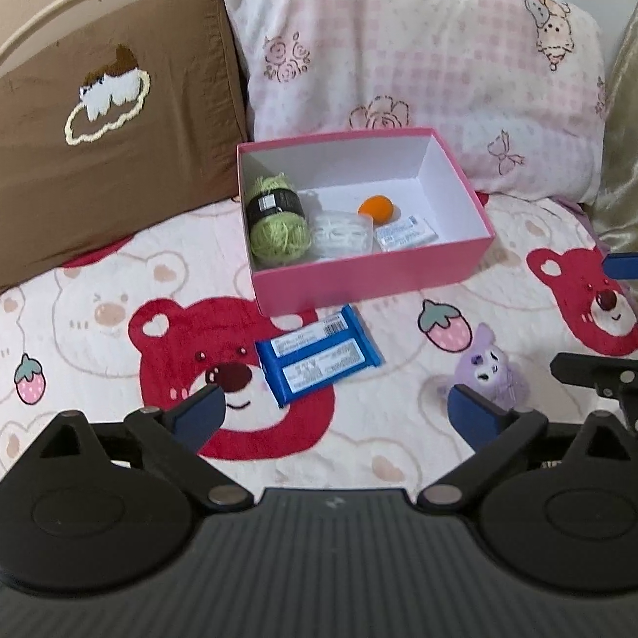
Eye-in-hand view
Operator: Estimate the blue packet near (305,359)'s real width, not how big it looks in the image.
[A] 4.6 cm [B] 7.4 cm [C] 2.9 cm
Robot: B
Operator: length the blue packet near (305,359) please
[A] 8.6 cm [B] 12.8 cm [C] 19.1 cm [D] 5.7 cm
Robot: B
Operator: Which has the larger distance to the camera, the pink cardboard box near (332,171) or the blue packet near (305,359)?
[A] the pink cardboard box [B] the blue packet
Robot: A
